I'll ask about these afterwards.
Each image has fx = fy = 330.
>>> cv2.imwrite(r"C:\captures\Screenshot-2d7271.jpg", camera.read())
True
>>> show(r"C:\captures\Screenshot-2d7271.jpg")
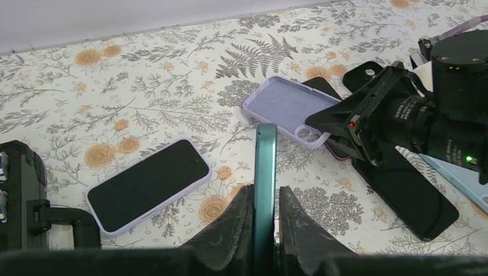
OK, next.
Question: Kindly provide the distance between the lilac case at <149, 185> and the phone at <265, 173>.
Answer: 34 cm.

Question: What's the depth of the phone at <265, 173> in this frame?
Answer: 11 cm.

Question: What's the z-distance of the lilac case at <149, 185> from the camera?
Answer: 43 cm.

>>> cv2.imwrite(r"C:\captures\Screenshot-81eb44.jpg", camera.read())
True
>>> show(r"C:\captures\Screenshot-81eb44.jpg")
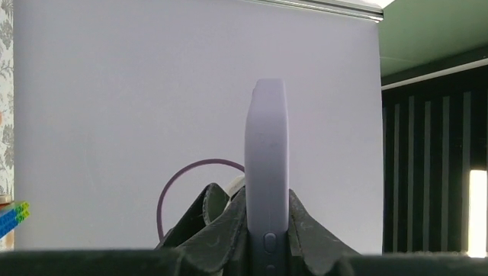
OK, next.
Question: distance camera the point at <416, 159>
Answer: 230 cm.

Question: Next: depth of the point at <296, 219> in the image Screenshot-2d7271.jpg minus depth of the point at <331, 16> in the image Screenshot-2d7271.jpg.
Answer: -54 cm.

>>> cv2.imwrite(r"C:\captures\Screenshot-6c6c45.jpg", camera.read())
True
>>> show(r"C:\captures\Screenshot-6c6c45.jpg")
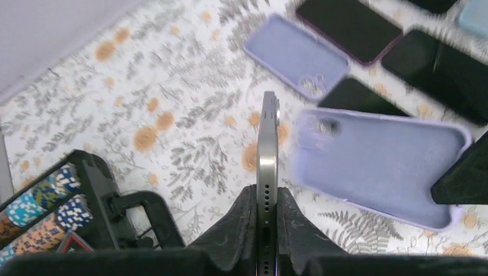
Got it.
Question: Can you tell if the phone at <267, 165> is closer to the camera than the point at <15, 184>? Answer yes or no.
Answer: Yes.

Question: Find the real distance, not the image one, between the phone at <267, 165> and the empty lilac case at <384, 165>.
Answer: 15 cm.

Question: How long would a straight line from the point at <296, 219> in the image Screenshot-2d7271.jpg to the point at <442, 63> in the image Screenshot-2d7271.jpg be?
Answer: 21 cm.

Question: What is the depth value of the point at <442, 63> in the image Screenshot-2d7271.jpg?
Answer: 24 cm.

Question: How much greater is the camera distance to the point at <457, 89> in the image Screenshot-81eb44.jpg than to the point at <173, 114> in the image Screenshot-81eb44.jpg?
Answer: 114 cm.

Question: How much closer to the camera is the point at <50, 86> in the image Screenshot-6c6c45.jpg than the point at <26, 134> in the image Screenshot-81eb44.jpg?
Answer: 13 cm.

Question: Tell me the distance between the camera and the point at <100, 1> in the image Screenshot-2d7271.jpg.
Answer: 57 cm.

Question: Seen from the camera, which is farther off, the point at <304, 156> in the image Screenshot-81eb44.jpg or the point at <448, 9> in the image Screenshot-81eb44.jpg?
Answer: The point at <448, 9> in the image Screenshot-81eb44.jpg.

